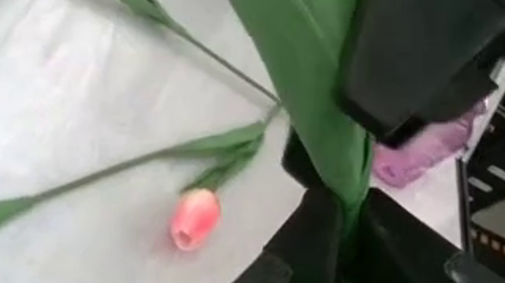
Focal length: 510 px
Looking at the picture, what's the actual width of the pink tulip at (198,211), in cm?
2.9 cm

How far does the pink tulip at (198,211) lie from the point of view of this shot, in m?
0.366 m

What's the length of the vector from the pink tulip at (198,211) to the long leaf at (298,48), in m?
0.286 m

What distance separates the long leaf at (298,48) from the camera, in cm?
10.0 cm

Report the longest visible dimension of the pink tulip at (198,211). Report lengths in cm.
4.4 cm

